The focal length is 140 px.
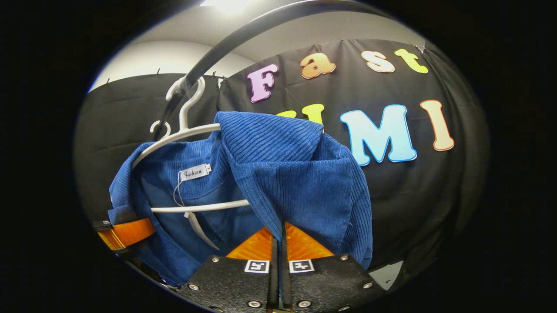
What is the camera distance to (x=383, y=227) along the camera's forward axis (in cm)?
49.8

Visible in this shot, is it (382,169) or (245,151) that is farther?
(382,169)

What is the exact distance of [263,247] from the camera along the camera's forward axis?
0.288 ft

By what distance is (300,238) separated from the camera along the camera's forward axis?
10.0 cm

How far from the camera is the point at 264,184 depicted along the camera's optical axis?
122mm

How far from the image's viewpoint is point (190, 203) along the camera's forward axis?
0.15m

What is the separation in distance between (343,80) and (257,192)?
0.83 meters

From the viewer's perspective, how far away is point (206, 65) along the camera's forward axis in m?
0.10

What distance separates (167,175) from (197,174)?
0.05m

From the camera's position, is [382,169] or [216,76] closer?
[382,169]

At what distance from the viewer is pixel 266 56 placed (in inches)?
75.16

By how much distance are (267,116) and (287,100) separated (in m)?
0.78

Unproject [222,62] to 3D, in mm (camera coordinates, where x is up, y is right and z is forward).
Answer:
(1963, -1006, 1728)

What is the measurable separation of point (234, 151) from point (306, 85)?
0.82 metres

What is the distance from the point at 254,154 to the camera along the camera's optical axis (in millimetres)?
124

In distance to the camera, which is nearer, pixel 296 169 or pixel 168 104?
pixel 296 169

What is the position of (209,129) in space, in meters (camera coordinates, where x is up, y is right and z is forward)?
(0.037, -0.073, 0.131)

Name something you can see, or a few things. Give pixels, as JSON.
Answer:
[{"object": "hanger", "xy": [187, 130]}, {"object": "rail", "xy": [243, 37]}]
